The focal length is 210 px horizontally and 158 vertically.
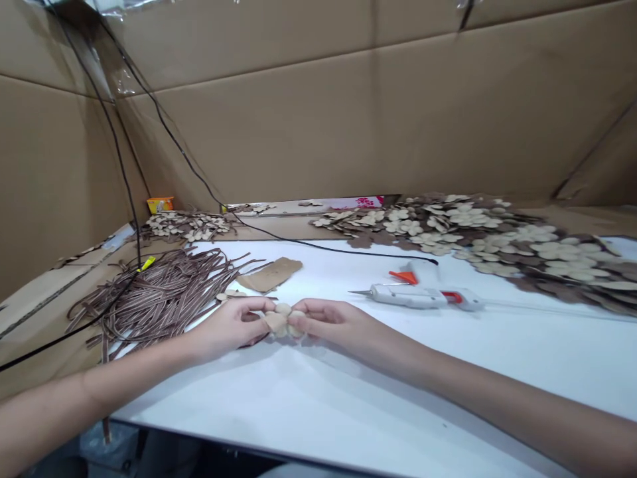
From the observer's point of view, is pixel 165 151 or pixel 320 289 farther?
pixel 165 151

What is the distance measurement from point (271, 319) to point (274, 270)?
0.165m

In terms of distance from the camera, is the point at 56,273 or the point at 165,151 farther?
the point at 165,151

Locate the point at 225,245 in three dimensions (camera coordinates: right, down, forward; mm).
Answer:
(-206, 21, 463)

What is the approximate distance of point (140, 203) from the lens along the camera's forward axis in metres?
0.473

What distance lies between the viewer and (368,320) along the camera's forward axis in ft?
0.805

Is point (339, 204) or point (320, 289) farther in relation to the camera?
point (339, 204)

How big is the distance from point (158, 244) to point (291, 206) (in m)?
0.462

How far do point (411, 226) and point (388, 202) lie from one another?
0.167 meters

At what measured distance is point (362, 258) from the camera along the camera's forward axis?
46.5 cm

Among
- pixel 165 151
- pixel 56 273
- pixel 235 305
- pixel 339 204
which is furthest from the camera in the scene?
pixel 339 204

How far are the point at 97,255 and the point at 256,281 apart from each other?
431 millimetres

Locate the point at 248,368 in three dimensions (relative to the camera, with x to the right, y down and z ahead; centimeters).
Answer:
(-7.0, 18.8, 22.1)

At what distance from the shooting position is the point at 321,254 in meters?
0.461

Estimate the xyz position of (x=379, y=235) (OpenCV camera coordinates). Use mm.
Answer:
(116, -9, 545)

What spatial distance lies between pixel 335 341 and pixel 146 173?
64.7cm

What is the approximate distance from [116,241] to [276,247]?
440mm

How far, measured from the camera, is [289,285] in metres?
0.362

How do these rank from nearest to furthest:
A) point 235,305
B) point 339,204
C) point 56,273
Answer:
point 235,305 < point 56,273 < point 339,204

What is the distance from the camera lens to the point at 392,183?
0.653 meters

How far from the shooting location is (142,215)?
1.558 ft

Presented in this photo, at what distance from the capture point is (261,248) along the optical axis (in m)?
0.462

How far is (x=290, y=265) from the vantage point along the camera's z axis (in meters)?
0.411
